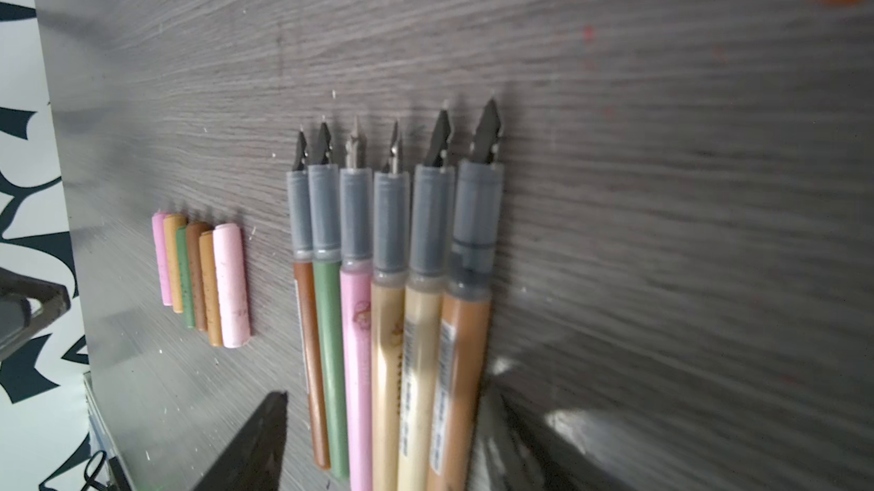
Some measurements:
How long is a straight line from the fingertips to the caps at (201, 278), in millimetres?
141
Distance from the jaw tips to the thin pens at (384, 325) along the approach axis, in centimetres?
1.6
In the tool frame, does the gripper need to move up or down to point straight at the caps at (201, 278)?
down
